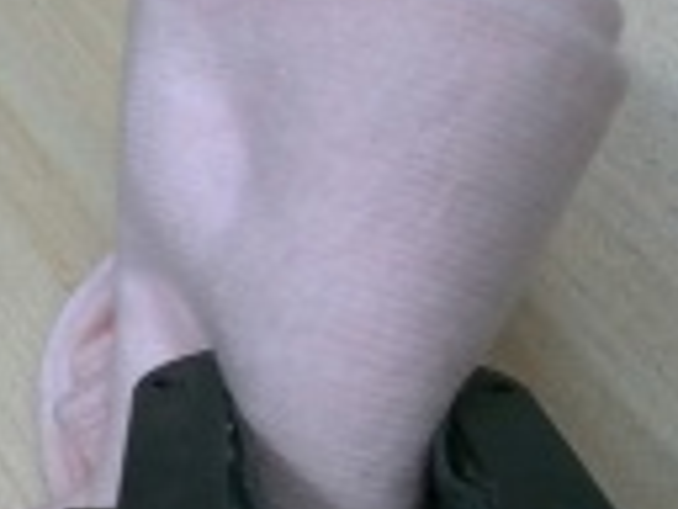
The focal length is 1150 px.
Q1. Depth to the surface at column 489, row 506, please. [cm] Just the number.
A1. 7.8

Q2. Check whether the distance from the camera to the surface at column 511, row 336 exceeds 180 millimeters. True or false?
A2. False.

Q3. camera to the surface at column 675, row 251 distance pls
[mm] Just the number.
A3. 126

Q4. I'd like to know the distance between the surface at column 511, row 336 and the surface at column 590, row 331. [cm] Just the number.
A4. 0.8

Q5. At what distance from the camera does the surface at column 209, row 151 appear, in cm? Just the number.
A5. 9.5

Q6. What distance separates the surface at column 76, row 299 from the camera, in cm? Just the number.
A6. 13.1

